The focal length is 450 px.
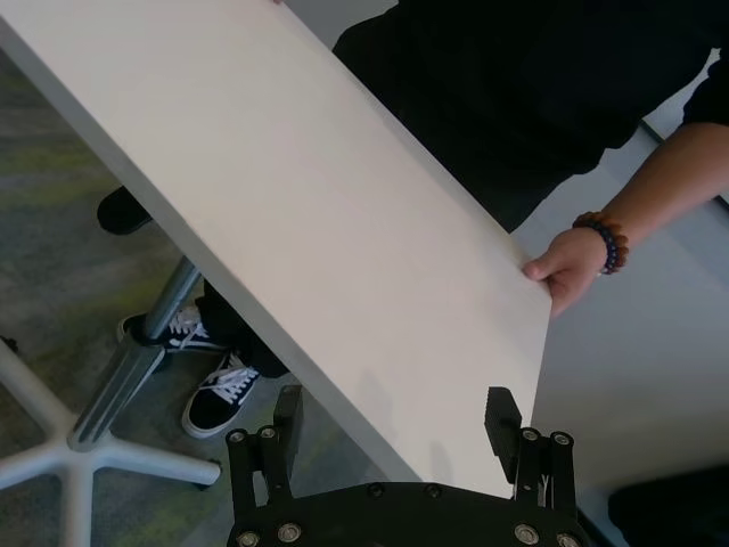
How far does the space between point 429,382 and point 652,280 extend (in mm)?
1286

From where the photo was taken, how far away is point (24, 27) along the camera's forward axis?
0.763 feet

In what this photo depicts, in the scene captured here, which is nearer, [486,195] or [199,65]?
[199,65]

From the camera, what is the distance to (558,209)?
1323 mm

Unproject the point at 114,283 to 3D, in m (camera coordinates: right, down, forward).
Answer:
(-0.604, 0.017, 1.079)

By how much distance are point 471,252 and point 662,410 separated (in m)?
1.31

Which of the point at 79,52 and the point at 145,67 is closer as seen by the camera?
the point at 79,52

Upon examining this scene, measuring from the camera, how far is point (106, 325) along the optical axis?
3.291 feet

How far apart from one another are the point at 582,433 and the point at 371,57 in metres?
1.42

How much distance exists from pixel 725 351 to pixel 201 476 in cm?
139.8

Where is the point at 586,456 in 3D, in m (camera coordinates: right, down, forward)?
(0.760, 0.618, 1.528)

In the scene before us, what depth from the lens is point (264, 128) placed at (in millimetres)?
330

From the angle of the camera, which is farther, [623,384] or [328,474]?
[623,384]

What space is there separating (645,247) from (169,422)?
1310 millimetres

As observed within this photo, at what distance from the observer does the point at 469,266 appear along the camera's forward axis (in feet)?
1.36

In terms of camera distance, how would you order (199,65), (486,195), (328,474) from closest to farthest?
(199,65) < (486,195) < (328,474)

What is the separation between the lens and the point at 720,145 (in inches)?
19.44

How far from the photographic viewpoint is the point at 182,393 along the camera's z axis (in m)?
1.02

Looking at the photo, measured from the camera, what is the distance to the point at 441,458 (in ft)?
0.74

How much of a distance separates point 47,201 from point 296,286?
1.16 m

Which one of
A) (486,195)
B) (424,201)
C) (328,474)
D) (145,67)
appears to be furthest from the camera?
(328,474)

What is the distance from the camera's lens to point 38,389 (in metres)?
0.78

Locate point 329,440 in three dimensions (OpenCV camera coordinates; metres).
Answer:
(-0.091, 0.433, 1.182)
